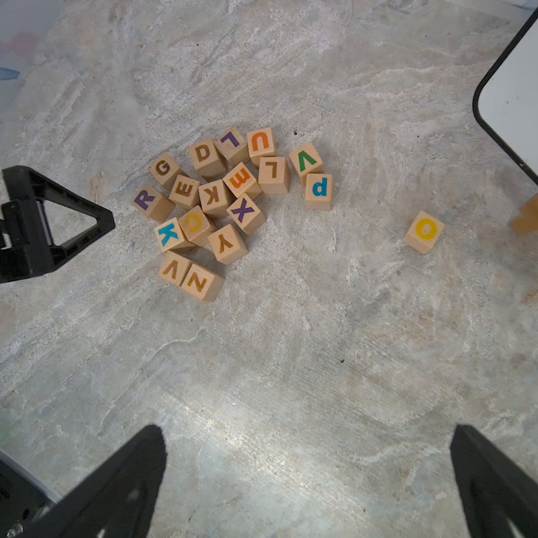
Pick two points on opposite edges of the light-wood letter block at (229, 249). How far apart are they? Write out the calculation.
Physical span ≈ 3.7 cm
Edges: (219, 229), (235, 260)
Apparent span = √((235 − 219)² + (260 − 229)²) = 35 px
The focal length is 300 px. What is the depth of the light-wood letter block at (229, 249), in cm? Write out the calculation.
Distance = focal length × physical span ÷ apparent span = 300 × 3.7 ÷ 35 = 31.7 cm
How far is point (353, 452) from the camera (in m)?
0.32
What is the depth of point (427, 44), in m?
0.38
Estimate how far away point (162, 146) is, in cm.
39.6
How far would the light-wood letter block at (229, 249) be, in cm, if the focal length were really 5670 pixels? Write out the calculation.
Distance = focal length × physical span ÷ apparent span = 5670 × 3.7 ÷ 35 = 599.4 cm
